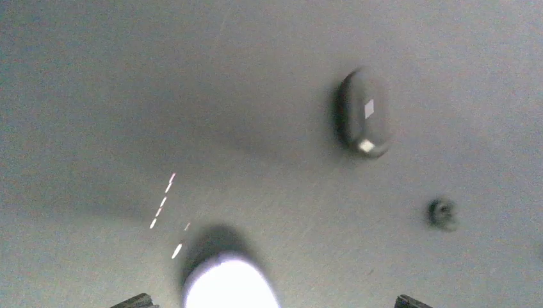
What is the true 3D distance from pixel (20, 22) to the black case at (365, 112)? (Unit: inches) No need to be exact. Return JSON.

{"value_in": 8}

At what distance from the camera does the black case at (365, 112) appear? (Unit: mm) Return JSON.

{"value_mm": 191}

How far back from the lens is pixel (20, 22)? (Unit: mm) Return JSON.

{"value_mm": 138}

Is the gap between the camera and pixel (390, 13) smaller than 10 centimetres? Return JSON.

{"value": false}

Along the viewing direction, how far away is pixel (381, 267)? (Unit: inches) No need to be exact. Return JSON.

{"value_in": 8}

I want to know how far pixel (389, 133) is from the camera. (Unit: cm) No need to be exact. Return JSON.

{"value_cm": 20}

